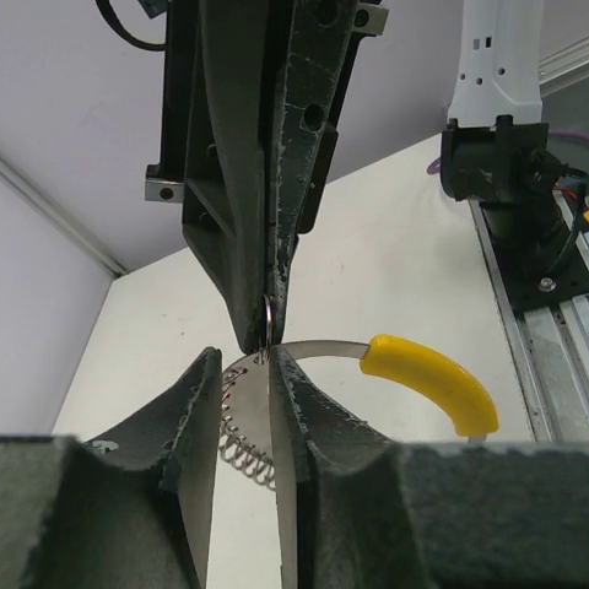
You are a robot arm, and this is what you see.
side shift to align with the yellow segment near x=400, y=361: right 50 mm
